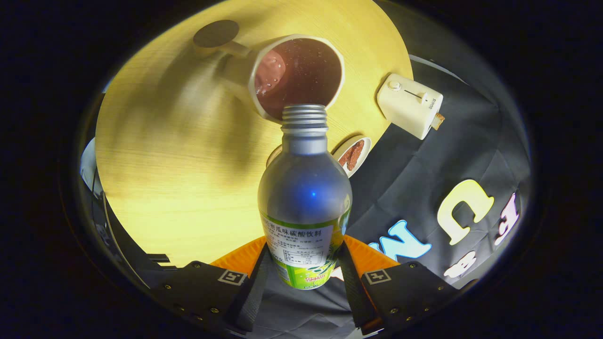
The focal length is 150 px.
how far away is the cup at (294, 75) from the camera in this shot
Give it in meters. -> 0.147 m
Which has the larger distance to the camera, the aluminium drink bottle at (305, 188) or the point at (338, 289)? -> the point at (338, 289)
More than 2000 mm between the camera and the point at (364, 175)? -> no
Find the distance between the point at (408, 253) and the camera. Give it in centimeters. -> 53.6 cm
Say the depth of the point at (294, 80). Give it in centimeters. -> 14.9 cm
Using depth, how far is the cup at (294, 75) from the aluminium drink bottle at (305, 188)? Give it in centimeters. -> 16.0 cm
